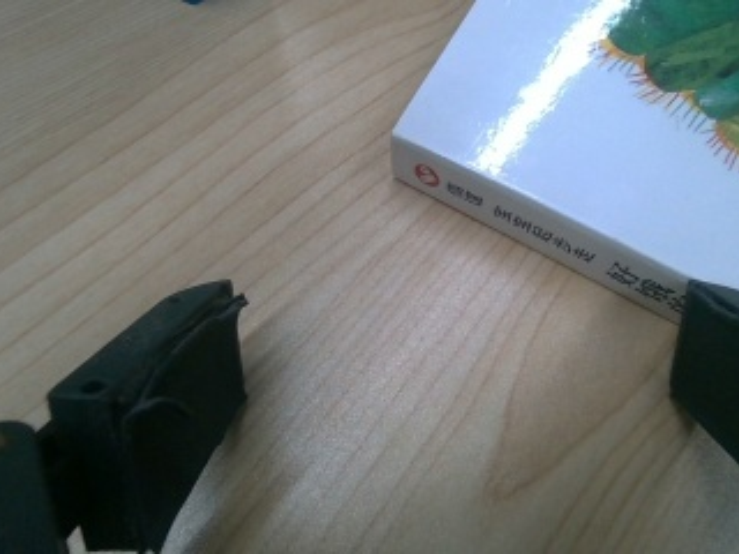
Length of the straight line joining the point at (382,40) and the point at (114,363), in inches?
=> about 4.7 inches
What is the depth value of the point at (130,77), in inches?
=> about 5.7 inches
From the camera, how far is the point at (382,40), in inches?
=> about 5.8 inches
Find the distance between the point at (555,423) and the camera. Measure in inches.
=> about 3.7 inches
Length of the straight line joining the point at (366,437) and the point at (33,257), in inches?
=> about 3.4 inches
If I'm looking through this camera, how far away is the point at (114,363), in inches?
=> about 2.6 inches
